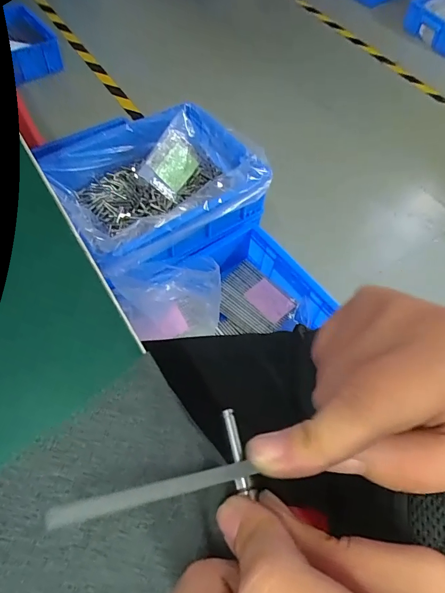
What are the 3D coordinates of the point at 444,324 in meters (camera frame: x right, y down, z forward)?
(0.074, 0.010, 0.137)

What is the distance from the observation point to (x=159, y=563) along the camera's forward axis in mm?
127

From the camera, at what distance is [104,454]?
0.142 m

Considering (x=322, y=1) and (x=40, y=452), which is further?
(x=322, y=1)

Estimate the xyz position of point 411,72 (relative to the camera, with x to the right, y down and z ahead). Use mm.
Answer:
(735, -871, 1586)

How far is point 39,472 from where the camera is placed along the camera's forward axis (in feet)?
0.450

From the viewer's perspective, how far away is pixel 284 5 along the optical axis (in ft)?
5.399

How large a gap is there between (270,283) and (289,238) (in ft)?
2.464

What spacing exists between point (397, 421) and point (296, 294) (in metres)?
0.739

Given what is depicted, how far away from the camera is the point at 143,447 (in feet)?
0.471

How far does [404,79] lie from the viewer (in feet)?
5.163

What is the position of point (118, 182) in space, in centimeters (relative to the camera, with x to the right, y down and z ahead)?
(-22.0, -24.3, 86.8)

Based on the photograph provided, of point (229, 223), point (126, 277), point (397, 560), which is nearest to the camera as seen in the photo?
point (397, 560)

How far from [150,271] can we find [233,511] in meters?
0.611

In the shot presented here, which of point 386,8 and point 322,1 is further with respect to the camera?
point 386,8

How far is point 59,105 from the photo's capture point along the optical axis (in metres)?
1.275

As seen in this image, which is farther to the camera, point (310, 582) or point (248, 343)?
point (248, 343)

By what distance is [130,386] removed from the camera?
15.4 centimetres

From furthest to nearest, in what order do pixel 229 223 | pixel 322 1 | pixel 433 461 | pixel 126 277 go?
1. pixel 322 1
2. pixel 229 223
3. pixel 126 277
4. pixel 433 461

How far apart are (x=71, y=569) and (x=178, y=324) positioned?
2.012ft

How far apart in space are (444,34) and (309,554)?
197.0 cm

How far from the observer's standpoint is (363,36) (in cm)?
155.8

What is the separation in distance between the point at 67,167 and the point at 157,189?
17.6cm
